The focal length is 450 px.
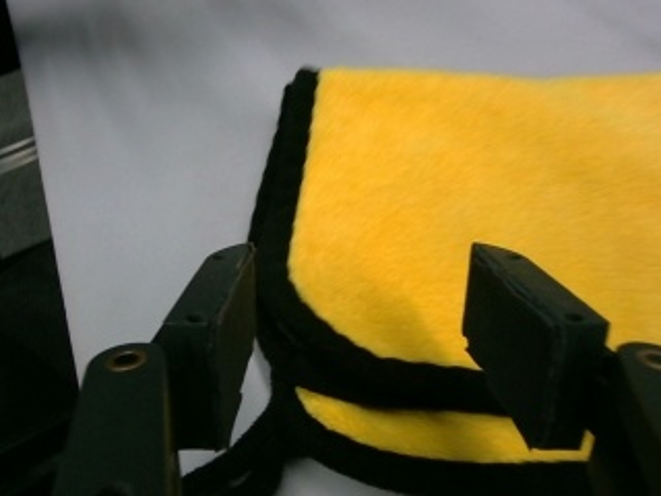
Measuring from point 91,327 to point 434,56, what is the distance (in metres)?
0.218

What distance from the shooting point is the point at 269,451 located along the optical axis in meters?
0.139

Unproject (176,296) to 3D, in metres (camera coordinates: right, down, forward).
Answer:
(-0.060, 0.019, 0.175)

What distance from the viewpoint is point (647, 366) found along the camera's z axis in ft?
0.209

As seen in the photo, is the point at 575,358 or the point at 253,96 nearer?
the point at 575,358

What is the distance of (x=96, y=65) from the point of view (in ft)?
0.888

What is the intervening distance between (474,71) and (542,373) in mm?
209

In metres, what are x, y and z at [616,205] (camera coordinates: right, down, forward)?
(0.115, -0.017, 0.182)

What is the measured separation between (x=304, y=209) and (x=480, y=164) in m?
0.080

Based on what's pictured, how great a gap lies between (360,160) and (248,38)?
13.4cm

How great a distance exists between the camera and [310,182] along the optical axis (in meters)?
0.195

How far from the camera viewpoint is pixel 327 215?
0.604ft

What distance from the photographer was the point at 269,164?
0.202 metres

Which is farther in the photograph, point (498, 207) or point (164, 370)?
point (498, 207)

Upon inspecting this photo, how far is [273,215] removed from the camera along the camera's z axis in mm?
185

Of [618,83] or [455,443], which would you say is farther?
[618,83]

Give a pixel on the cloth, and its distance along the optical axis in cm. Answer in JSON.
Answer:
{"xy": [527, 174], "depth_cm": 19.4}

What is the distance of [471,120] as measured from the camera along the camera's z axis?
0.207 m
